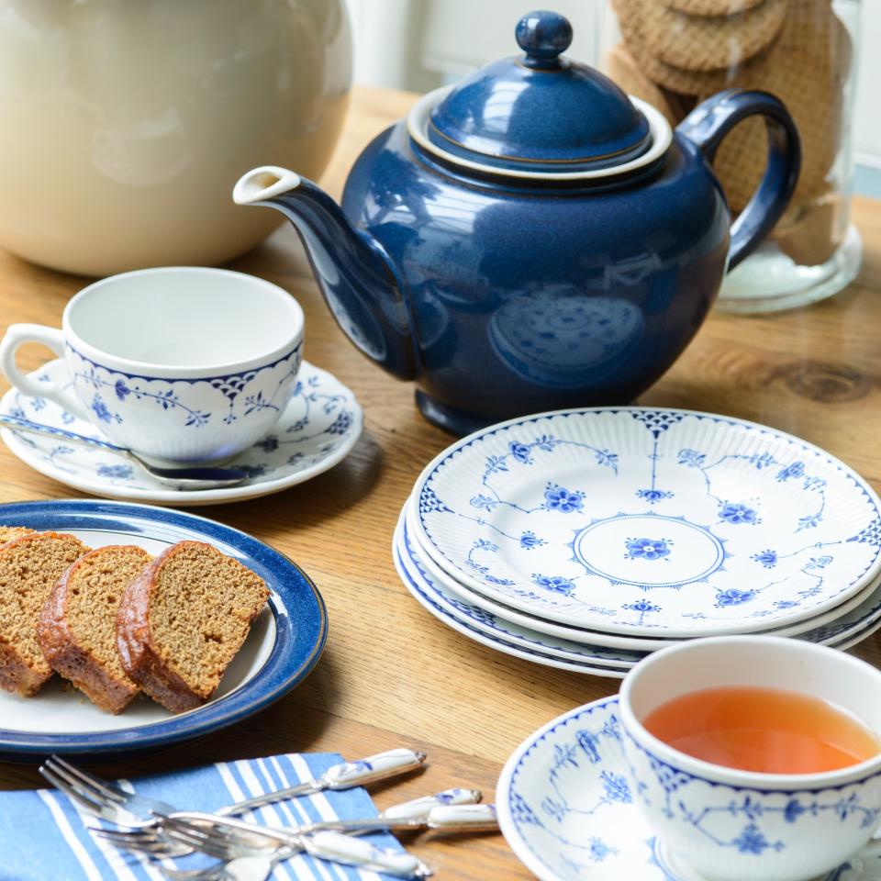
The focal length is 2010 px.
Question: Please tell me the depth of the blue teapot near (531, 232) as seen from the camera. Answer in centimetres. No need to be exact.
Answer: The depth is 89 centimetres.

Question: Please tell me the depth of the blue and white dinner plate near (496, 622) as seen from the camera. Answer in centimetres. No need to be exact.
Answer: The depth is 80 centimetres.

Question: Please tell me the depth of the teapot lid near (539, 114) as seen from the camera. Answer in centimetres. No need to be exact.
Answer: The depth is 91 centimetres.

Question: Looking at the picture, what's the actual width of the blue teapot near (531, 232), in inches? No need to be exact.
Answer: It's about 9 inches across.

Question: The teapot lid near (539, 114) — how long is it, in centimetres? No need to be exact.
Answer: Maybe 11 centimetres.

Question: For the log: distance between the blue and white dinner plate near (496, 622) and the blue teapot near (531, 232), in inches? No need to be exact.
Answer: roughly 7 inches

